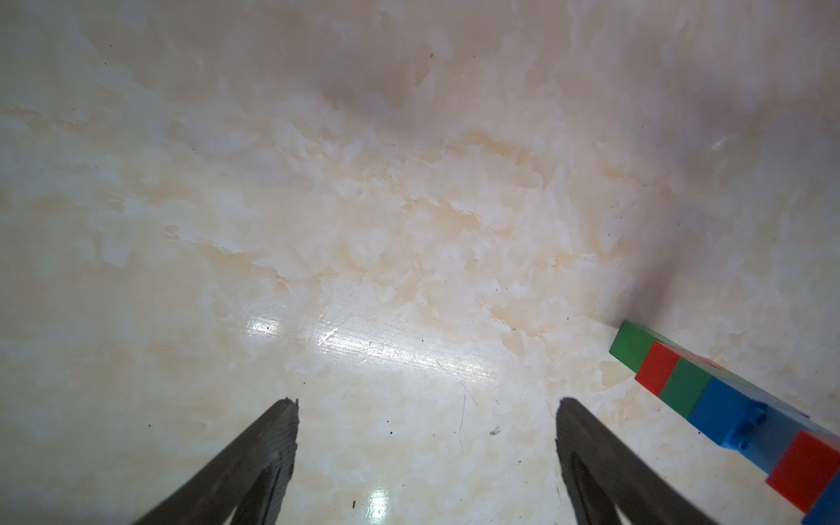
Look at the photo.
1. Straight-line distance, gripper fingertips to the green block at (x=634, y=337)?
1) 612 mm
2) 375 mm
3) 229 mm
4) 1001 mm
3
2. Approach-axis distance from fingertips to the blue toy brick at (x=765, y=440), please.
1) 184 mm
2) 38 mm
3) 84 mm
4) 405 mm
2
3. Should the end effector go left or right so it's aligned with the blue toy brick at (x=765, y=440)?
1) left
2) right
2
